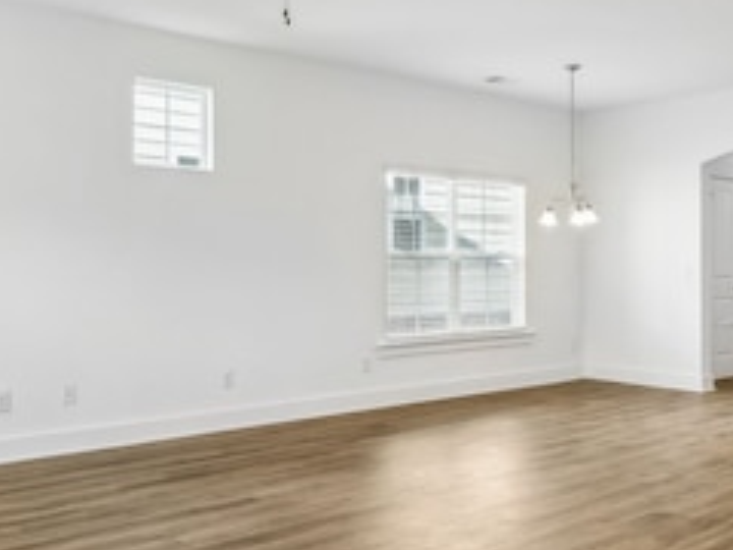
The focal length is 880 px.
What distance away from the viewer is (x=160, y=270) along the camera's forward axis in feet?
20.2

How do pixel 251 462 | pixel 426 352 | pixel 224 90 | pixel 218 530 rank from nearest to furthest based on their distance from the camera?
pixel 218 530 → pixel 251 462 → pixel 224 90 → pixel 426 352

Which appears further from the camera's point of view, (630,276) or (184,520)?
(630,276)

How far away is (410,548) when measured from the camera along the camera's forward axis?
3843 millimetres

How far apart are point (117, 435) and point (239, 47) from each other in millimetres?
2921

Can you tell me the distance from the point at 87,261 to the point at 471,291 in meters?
3.78

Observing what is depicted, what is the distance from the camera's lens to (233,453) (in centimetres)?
573

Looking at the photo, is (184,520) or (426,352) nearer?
(184,520)

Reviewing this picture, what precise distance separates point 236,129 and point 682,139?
4.35 metres

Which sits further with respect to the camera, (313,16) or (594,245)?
(594,245)

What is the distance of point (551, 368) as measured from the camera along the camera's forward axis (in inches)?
351

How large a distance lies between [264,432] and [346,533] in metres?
2.46

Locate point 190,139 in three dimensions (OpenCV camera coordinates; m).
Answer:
(-1.26, -0.98, 6.39)

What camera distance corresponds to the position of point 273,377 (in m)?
6.80

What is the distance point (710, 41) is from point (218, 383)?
4.33 m

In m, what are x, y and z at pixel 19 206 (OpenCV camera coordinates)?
(-2.15, -0.43, 5.53)

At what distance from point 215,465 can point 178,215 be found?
1847 millimetres

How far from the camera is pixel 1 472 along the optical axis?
5.23 metres

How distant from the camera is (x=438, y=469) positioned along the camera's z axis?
531 cm

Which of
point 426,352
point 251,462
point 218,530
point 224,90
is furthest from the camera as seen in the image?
point 426,352

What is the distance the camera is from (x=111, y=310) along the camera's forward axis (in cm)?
593

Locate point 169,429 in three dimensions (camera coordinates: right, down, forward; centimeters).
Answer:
(-136, 107, 617)

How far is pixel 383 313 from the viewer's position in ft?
24.6
